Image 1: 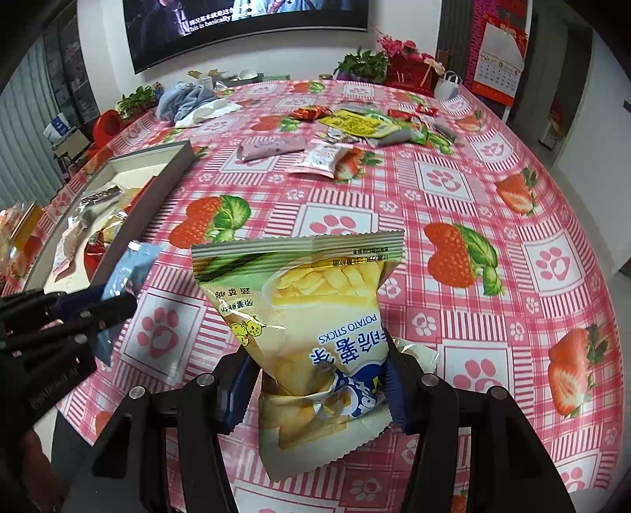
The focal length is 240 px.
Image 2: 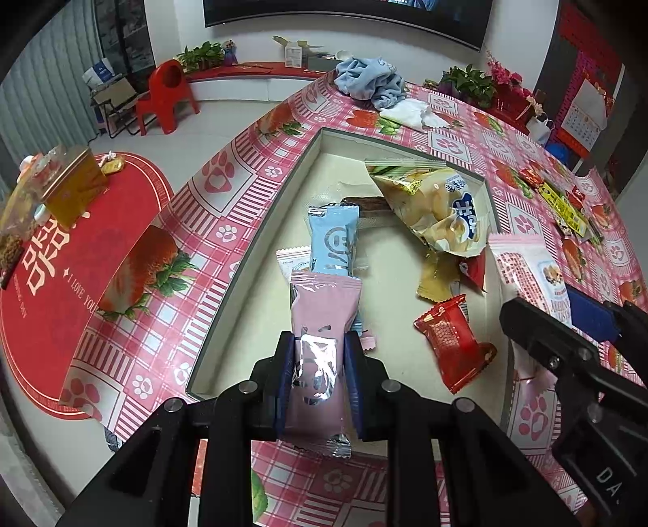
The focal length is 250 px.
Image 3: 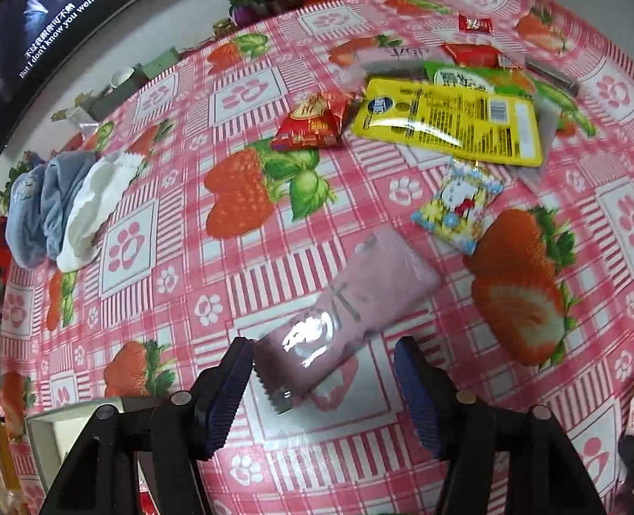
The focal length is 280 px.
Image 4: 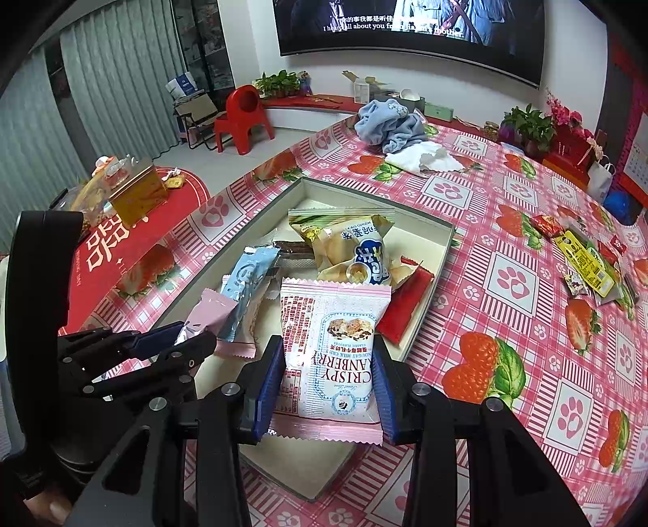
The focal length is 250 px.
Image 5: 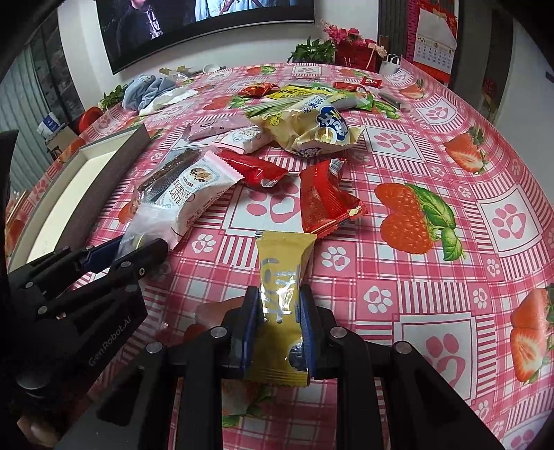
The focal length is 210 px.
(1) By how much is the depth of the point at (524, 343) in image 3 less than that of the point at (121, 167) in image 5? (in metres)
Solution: 0.111 m
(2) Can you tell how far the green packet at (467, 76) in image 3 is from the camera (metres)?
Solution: About 0.168 m
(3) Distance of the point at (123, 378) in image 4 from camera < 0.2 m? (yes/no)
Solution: Yes
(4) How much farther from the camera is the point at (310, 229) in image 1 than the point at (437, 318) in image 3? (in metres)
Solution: 0.097 m
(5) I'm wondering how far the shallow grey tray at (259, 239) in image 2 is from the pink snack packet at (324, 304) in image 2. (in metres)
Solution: About 0.081 m
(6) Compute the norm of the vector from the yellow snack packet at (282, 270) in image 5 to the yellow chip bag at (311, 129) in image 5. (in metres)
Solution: About 0.139 m
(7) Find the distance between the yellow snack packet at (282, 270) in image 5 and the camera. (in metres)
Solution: About 0.119 m
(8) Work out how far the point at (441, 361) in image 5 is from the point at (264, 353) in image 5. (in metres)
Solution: About 0.116 m
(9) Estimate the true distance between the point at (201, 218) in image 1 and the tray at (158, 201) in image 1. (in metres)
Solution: About 0.077 m
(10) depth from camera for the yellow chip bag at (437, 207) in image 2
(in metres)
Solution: About 0.161 m
